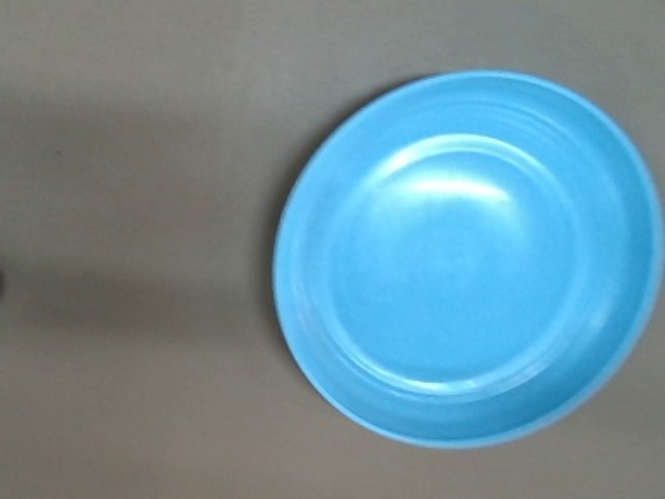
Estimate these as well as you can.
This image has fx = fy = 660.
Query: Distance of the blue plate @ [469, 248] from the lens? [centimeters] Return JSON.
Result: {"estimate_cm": 35.6}
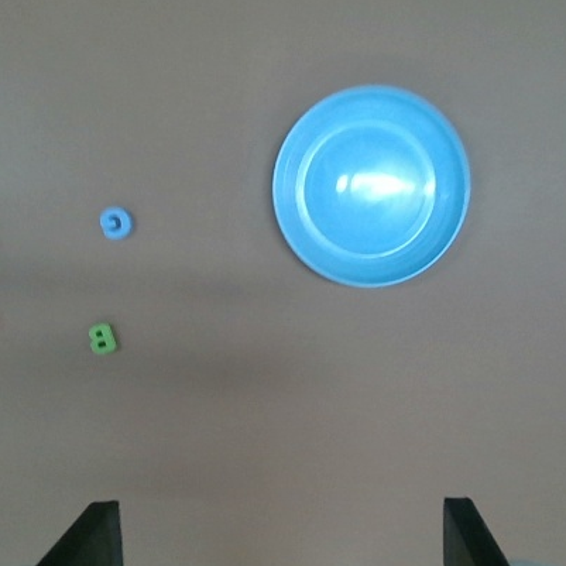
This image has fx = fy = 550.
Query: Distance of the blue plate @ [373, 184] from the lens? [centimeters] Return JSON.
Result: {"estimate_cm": 56.8}
